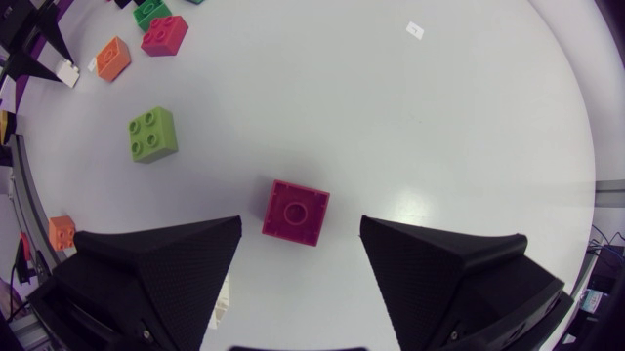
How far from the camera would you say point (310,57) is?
Around 0.150 m.

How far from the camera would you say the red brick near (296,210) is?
Around 0.125 m.

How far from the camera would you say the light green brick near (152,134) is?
Around 0.123 m.

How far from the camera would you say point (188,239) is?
Around 0.062 m.

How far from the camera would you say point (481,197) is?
Around 0.146 m.

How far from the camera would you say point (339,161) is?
Around 0.145 m.

